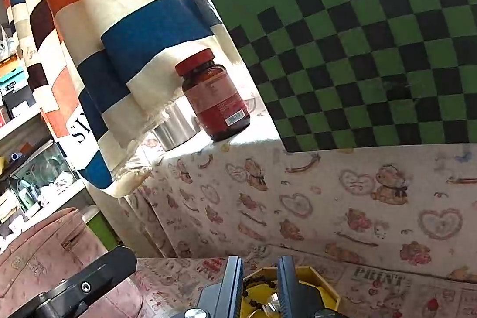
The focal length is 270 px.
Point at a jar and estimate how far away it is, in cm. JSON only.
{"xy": [215, 100], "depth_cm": 27.3}
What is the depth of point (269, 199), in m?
0.274
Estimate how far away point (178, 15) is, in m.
0.231
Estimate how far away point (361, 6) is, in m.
0.092
